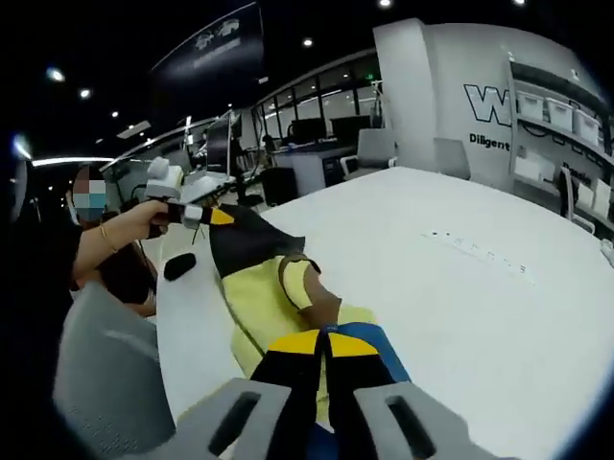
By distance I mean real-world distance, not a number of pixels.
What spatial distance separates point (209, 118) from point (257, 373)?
6.473 metres

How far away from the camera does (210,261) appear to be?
437 mm

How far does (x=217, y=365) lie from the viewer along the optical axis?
209mm

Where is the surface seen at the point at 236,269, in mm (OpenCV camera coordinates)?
(-142, 52, 328)

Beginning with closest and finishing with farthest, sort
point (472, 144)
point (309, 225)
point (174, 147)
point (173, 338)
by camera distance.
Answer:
point (173, 338), point (309, 225), point (472, 144), point (174, 147)

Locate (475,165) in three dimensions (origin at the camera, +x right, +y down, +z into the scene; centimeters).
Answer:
(187.0, -88.7, 175.2)

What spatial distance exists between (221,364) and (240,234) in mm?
230

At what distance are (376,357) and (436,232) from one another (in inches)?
16.66

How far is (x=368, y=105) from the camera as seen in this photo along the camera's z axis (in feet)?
9.602

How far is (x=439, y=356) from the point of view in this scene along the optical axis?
0.181 meters

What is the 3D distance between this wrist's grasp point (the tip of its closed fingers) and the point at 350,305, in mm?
165

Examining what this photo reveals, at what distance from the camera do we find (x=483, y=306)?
0.221m

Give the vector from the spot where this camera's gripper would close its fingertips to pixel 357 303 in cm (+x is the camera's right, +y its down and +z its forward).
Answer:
(4.6, 3.9, 15.7)

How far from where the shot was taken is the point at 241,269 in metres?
0.328

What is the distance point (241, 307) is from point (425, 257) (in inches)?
13.18

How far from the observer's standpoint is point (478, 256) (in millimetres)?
315

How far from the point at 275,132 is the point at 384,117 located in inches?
158.02

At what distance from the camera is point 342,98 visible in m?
3.223

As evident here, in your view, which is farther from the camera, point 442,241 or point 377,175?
point 377,175

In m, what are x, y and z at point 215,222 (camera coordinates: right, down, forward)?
(-0.188, -0.031, 0.334)

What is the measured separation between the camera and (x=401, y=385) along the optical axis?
55 millimetres

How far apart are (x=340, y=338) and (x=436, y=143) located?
1.947 metres

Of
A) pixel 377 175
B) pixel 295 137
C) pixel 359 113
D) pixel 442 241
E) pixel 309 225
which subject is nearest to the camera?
pixel 442 241

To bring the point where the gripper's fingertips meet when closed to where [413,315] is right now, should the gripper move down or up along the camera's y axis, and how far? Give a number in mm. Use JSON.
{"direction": "down", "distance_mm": 51}

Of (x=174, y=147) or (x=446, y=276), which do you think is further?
(x=174, y=147)

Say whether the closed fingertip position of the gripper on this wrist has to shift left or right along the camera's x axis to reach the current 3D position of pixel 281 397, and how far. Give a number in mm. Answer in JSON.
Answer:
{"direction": "left", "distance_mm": 24}

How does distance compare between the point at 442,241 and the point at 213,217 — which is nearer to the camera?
the point at 213,217
